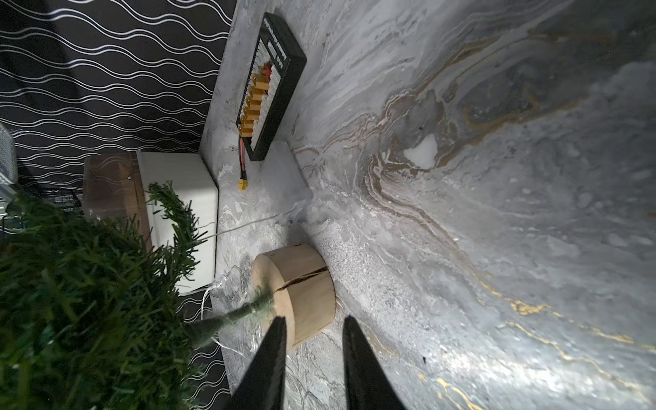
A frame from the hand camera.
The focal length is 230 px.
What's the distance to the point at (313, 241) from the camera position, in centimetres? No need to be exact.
25 centimetres.
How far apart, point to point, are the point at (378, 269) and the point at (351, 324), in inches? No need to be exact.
4 inches.
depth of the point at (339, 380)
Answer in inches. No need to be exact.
10 inches.
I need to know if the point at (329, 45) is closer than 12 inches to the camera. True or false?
True.
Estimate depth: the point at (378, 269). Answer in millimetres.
184 millimetres.
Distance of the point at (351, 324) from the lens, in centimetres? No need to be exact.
9 centimetres.
